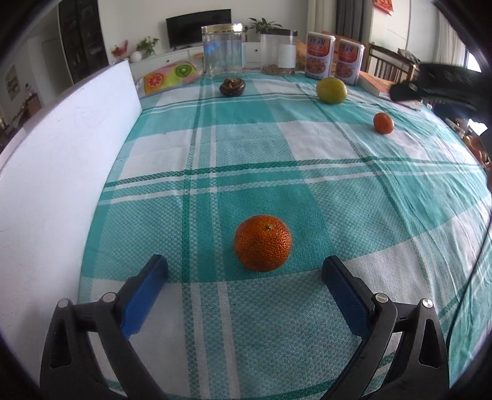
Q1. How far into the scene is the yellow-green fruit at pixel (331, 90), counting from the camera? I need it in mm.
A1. 235 mm

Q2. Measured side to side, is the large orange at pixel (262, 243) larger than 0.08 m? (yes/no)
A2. no

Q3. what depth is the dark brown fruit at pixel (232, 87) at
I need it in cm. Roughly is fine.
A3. 26 cm

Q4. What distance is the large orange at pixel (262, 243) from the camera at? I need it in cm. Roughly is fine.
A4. 9 cm

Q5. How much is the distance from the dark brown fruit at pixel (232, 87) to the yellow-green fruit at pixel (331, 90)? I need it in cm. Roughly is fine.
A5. 16 cm

